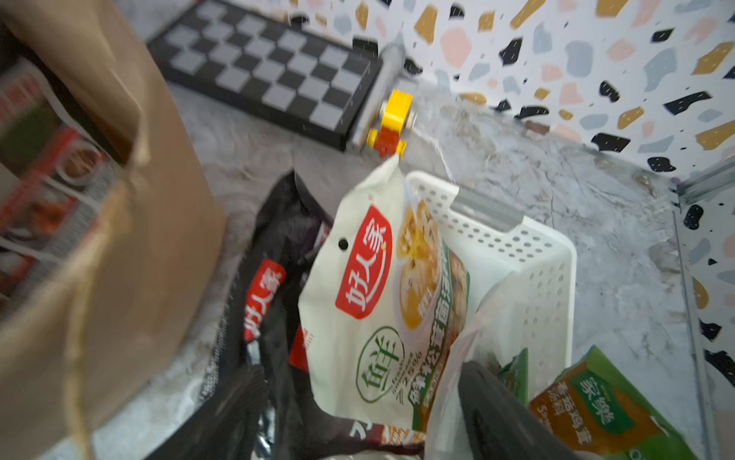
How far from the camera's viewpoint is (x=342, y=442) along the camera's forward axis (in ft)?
0.61

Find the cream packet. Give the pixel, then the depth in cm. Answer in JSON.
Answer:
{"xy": [369, 287], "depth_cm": 18.3}

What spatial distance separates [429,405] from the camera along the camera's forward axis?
23.4 centimetres

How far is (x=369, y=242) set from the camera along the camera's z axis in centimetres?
18.6

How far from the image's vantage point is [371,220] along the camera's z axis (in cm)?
18.9

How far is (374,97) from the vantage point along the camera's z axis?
423mm

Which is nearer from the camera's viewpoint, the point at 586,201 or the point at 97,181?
the point at 97,181

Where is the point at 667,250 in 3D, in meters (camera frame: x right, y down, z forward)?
(0.479, 0.031, 0.402)

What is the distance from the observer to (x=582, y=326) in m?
0.34

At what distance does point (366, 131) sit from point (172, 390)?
0.39 metres

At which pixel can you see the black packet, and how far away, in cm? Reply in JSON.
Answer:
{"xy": [262, 303], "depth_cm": 16.0}

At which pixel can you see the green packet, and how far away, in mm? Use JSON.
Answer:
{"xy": [596, 414], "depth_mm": 191}

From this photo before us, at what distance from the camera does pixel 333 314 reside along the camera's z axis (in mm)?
158

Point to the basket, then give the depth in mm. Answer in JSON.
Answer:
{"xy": [536, 255], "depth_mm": 323}

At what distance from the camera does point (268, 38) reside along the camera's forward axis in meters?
0.44

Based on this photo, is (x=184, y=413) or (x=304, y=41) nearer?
(x=184, y=413)

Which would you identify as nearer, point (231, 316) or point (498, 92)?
point (231, 316)

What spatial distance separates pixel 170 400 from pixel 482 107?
63.3 cm

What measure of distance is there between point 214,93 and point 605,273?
25.68 inches

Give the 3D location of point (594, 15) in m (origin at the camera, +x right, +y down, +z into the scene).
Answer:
(0.328, -0.279, 0.362)

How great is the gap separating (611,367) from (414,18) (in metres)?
0.52
